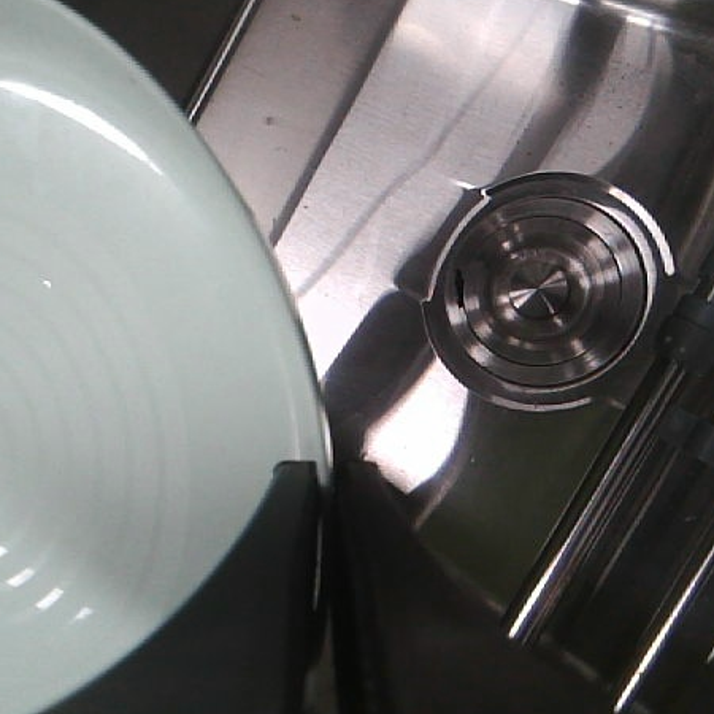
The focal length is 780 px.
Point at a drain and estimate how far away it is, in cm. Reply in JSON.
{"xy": [546, 276], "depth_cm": 44.3}
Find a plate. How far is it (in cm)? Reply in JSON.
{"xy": [70, 386], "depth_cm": 15.4}
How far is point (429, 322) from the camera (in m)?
0.467
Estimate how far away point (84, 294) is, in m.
0.152
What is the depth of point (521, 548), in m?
0.420
